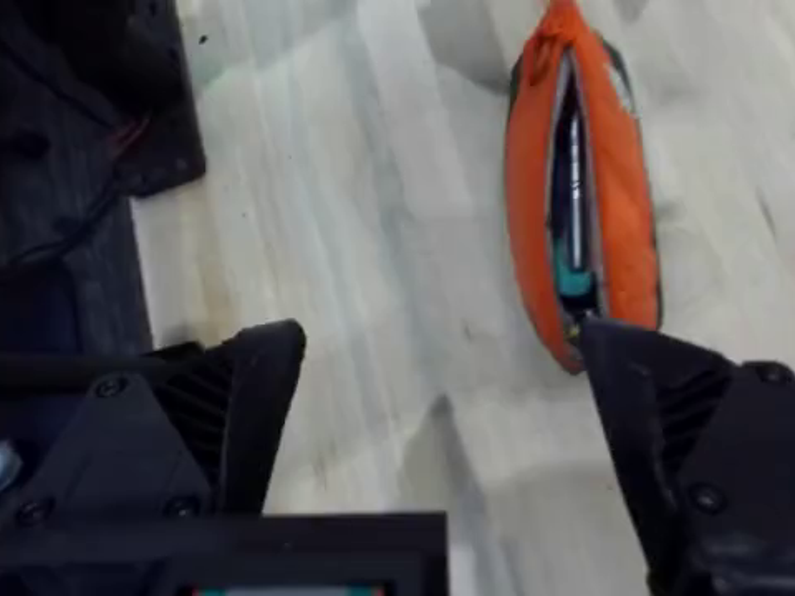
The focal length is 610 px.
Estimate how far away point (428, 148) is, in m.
0.448
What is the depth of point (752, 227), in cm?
39.4
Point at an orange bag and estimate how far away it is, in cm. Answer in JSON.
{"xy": [575, 176], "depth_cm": 37.6}
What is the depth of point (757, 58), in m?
0.412
